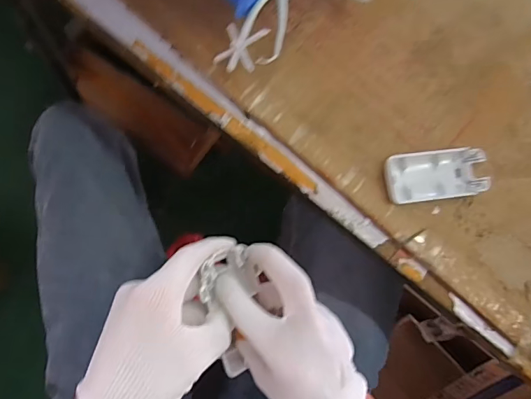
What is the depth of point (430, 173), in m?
0.403
